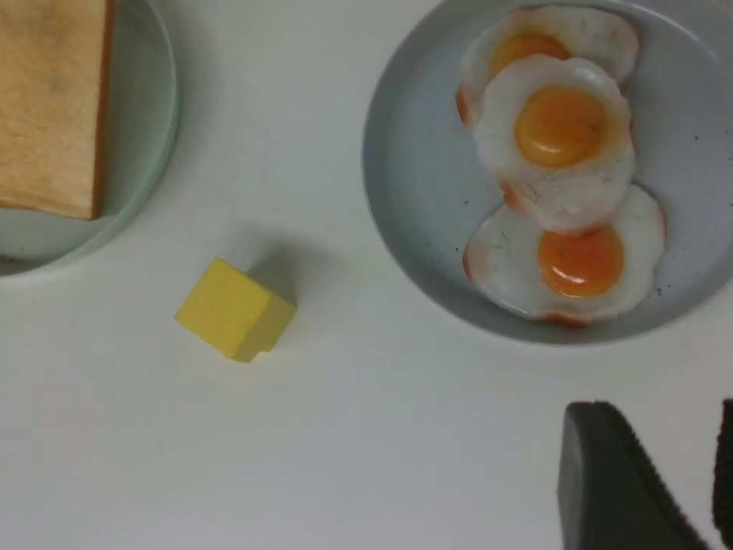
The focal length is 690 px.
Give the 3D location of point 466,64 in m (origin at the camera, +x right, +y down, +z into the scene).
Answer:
(0.049, -0.102, 0.338)

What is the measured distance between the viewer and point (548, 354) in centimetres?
30.9

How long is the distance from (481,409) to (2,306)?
261mm

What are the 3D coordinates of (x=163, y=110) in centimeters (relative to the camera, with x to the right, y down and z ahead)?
(-10.8, -8.8, 37.7)

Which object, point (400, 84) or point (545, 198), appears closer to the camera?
point (545, 198)

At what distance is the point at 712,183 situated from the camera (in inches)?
12.07

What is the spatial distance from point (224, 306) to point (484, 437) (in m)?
0.13

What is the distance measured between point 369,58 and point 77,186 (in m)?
0.16

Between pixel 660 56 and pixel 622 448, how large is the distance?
0.935 ft

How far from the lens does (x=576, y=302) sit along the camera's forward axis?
30.2 centimetres

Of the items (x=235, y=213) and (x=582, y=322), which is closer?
(x=582, y=322)

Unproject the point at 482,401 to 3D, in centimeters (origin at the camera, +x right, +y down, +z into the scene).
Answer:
(5.3, 5.7, 31.1)

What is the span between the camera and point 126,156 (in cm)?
37.8

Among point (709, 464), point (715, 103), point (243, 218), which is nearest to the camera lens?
point (709, 464)

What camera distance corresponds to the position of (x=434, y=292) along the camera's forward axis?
0.31m

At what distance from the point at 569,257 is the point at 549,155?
1.83 inches

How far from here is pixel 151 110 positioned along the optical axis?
1.247 feet

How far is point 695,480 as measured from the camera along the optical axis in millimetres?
284

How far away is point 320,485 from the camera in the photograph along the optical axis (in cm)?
32.0

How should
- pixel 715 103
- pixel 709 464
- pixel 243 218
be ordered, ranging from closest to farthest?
pixel 709 464
pixel 715 103
pixel 243 218

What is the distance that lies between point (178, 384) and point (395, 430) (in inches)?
4.44

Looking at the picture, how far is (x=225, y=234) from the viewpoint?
0.36 m

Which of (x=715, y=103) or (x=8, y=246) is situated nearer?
(x=715, y=103)
